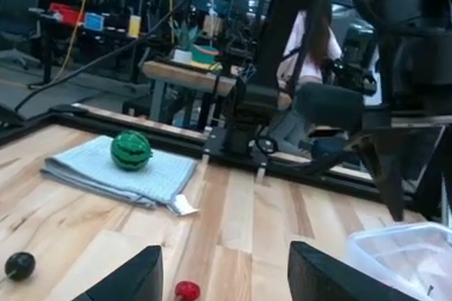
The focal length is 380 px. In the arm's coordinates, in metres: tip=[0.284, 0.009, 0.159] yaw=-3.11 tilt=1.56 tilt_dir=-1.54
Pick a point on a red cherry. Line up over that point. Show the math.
Red cherry: at (186, 292)
Going straight down, the gripper lands: below the picture
Error right in the picture ≈ 0.017 m
Error up in the picture ≈ 0.192 m
Picture right, in the arm's axes = (cos(yaw), sin(yaw)) = (cos(-3.11), sin(-3.11)) = (-1.000, -0.032)
Picture up, in the arm's axes = (-sin(yaw), cos(yaw)) = (0.032, -1.000)
Move = error right × picture right + error up × picture up = 0.017 × (-1.000, -0.032) + 0.192 × (0.032, -1.000) = (-0.011, -0.193) m
Target = tip + move = (0.284, 0.009) + (-0.011, -0.193) = (0.273, -0.184) m
Distance to move = √((-0.011)² + (-0.193)²) = 0.193 m
Lined up to begin with (within 0.02 m)? 0.193 ≥ 0.02, so no
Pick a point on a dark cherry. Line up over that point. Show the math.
Dark cherry: at (20, 266)
Going straight down, the gripper lands: below the picture
Error right in the picture ≈ -0.127 m
Error up in the picture ≈ 0.180 m
Picture right, in the arm's axes = (cos(yaw), sin(yaw)) = (cos(-3.11), sin(-3.11)) = (-1.000, -0.032)
Picture up, in the arm's axes = (-sin(yaw), cos(yaw)) = (0.032, -1.000)
Move = error right × picture right + error up × picture up = -0.127 × (-1.000, -0.032) + 0.180 × (0.032, -1.000) = (0.133, -0.176) m
Target = tip + move = (0.284, 0.009) + (0.133, -0.176) = (0.417, -0.167) m
Distance to move = √(0.133² + (-0.176)²) = 0.221 m
Lined up to begin with (within 0.02 m)? 0.221 ≥ 0.02, so no
